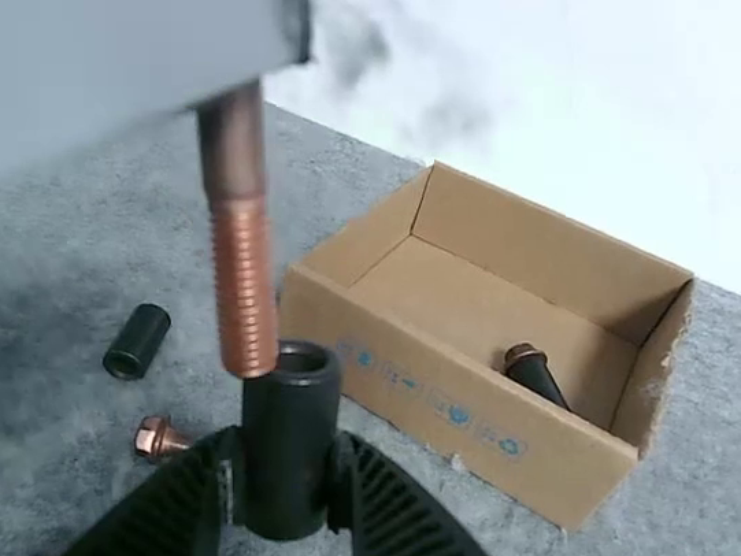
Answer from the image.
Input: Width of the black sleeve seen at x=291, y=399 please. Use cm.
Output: 1.9 cm.
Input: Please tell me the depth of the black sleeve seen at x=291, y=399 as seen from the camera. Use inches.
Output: 4.6 in.
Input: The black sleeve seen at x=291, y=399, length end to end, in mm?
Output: 41 mm.
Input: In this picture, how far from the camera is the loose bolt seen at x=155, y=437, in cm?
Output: 22.9 cm.
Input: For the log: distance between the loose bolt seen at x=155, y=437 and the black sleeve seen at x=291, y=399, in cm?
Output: 12.8 cm.
